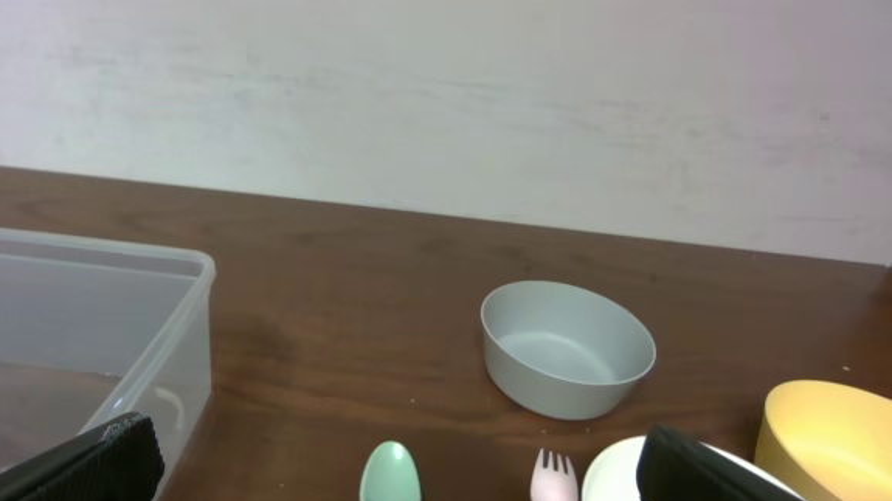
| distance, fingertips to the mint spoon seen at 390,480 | 8 inches. |
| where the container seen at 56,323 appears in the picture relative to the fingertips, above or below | Above. |
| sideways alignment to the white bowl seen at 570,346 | 6 inches to the right. |
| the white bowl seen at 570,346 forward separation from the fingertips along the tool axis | 11 inches. |
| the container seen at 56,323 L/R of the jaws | Left. |
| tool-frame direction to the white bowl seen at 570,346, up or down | Down. |
